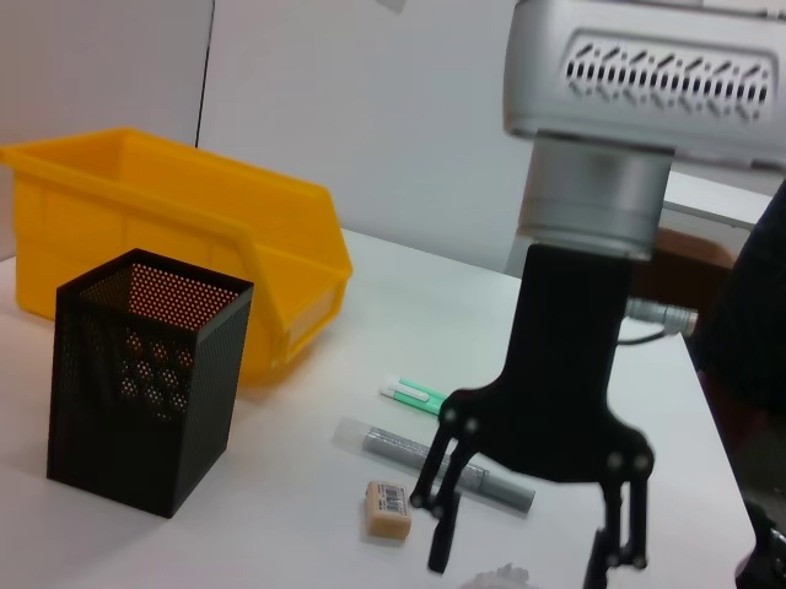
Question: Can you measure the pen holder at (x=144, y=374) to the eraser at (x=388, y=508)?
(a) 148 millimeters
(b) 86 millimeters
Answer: (a) 148 millimeters

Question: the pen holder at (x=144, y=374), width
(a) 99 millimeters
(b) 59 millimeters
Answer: (a) 99 millimeters

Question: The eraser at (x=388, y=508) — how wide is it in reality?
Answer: 25 millimeters.

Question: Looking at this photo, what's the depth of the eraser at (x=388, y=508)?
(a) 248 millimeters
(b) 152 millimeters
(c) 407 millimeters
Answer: (c) 407 millimeters

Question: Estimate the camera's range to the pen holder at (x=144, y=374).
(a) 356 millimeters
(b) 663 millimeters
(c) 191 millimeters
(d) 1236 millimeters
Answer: (a) 356 millimeters

